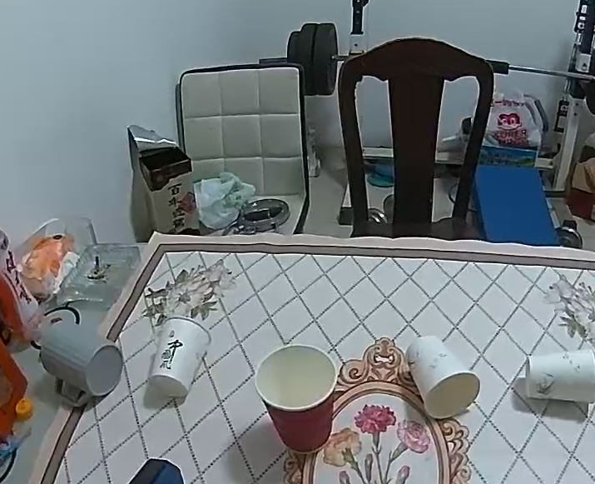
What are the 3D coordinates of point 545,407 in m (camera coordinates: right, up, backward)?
(0.313, -0.208, -0.575)

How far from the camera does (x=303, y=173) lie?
1633 mm

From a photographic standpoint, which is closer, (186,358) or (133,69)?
(186,358)

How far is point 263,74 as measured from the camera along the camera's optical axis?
1.533 metres

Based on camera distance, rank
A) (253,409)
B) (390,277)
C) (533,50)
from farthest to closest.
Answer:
(533,50) → (390,277) → (253,409)

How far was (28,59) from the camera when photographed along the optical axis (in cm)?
89.9

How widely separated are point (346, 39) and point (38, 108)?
164.7 centimetres

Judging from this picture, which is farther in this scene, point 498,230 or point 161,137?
point 498,230

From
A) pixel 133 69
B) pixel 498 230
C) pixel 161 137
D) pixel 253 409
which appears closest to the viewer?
pixel 253 409

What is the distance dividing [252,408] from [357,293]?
256 mm

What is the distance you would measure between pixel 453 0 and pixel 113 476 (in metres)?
2.288

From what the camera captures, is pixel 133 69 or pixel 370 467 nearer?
pixel 370 467

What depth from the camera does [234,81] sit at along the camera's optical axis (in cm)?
155.9

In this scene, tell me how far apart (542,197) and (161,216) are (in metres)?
1.468

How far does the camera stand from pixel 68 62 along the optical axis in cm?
103.4

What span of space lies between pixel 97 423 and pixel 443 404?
18.13 inches

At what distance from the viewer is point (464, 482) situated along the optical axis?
1.672ft

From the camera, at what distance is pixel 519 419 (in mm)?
568

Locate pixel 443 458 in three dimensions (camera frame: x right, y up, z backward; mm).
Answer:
(164, -250, -540)

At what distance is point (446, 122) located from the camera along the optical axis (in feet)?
7.864

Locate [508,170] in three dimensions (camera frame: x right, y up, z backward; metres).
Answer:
(0.877, 0.324, -2.043)

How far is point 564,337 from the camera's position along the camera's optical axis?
2.190ft

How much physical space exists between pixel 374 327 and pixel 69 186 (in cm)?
78.5
